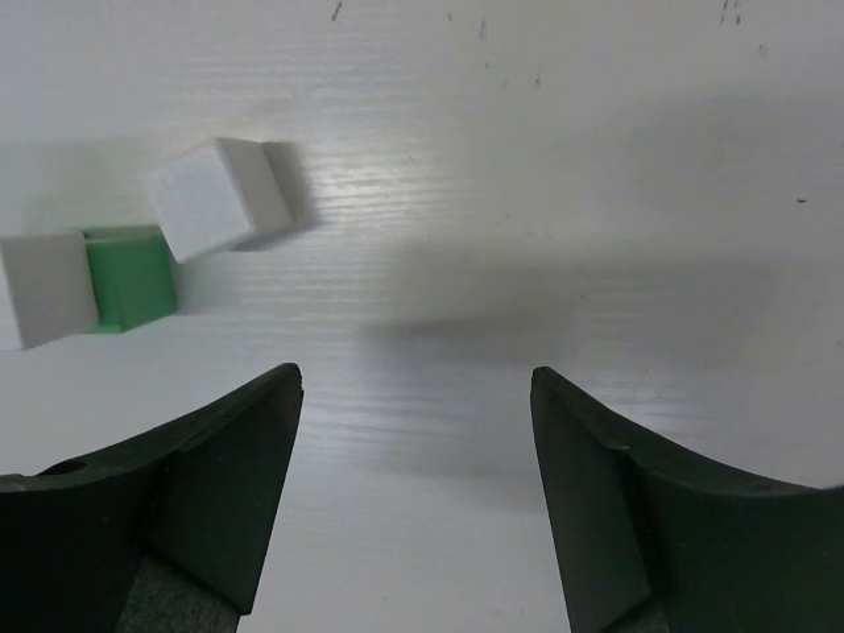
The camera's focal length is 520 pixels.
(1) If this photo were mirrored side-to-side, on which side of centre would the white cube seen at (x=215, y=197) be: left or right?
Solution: right
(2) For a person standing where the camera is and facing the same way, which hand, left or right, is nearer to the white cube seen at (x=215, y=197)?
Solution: left
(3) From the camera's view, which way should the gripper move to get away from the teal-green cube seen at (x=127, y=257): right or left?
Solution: right
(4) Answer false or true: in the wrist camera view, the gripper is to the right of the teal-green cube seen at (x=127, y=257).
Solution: true
